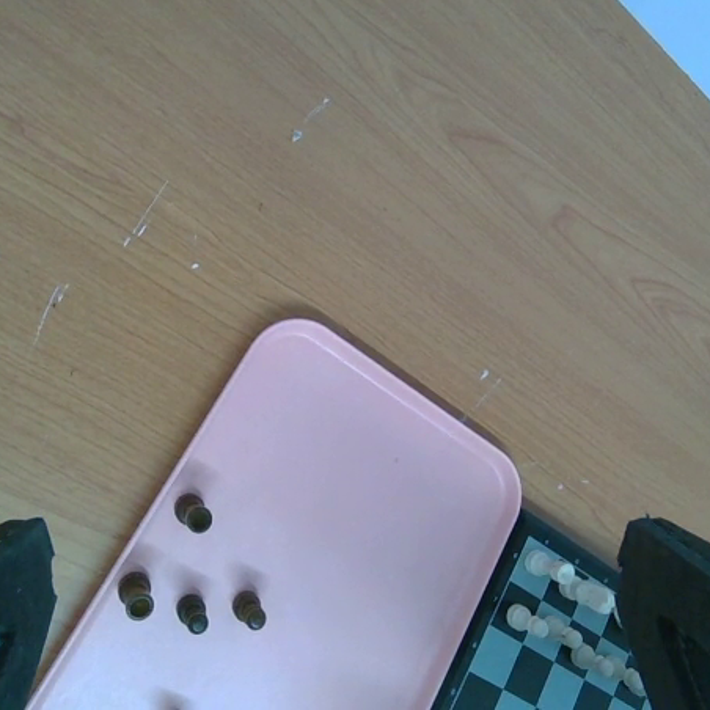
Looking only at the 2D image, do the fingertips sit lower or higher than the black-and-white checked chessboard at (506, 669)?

Higher.

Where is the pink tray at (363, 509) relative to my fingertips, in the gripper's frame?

Right: 0.7 inches; down: 7.5 inches; forward: 9.2 inches.

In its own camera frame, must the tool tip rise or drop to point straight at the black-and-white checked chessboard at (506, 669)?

Down.

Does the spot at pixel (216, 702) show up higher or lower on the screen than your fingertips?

Lower.

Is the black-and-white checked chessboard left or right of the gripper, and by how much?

Right: 4.5 inches.

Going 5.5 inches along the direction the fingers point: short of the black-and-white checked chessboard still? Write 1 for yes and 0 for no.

1

